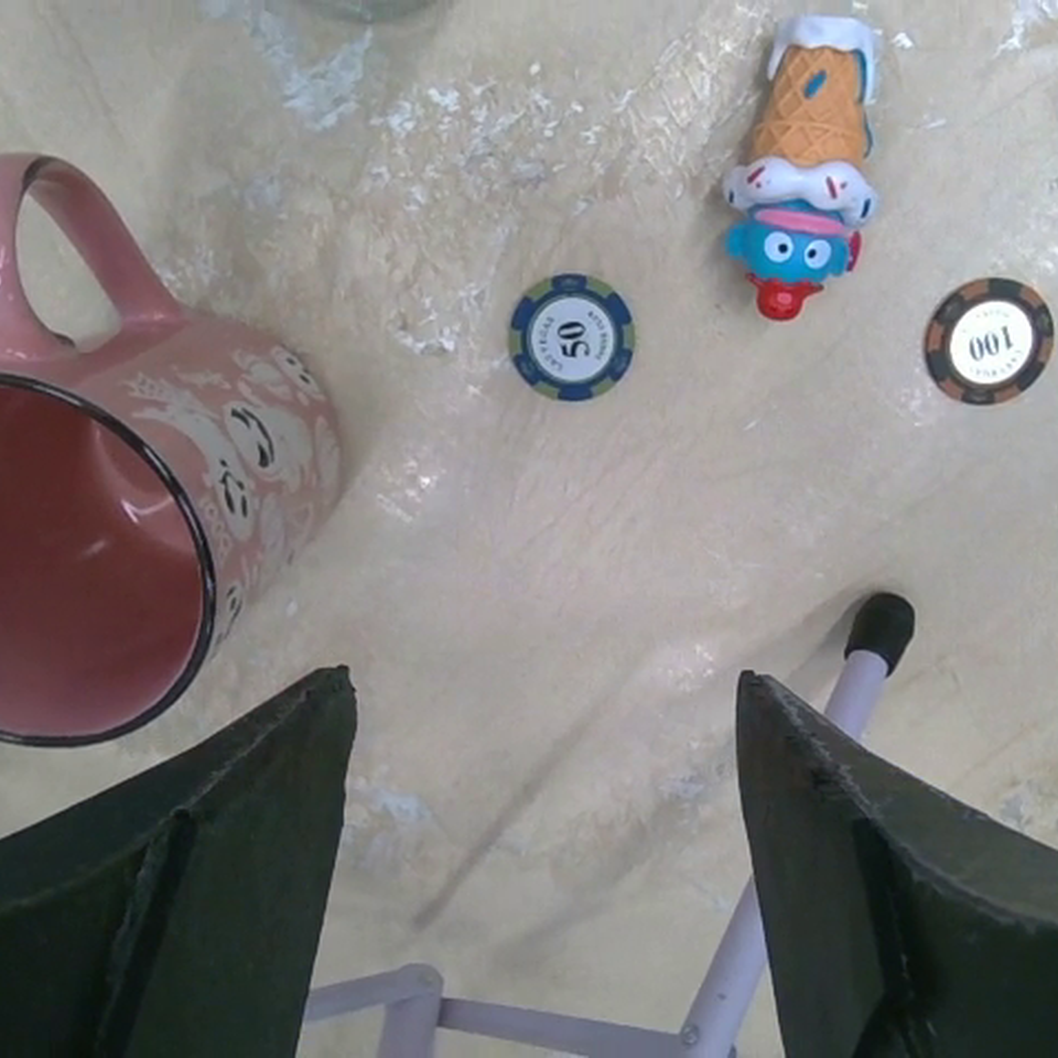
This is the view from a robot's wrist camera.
(1) Of the blue poker chip at column 569, row 329 and the pink mug at column 76, row 490, how many sit further right in the photo than the pink mug at column 76, row 490: one or none?
Solution: one
(2) Sliding the camera sideways to centre the pink mug at column 76, row 490, which way should it move, right or left?
Solution: left
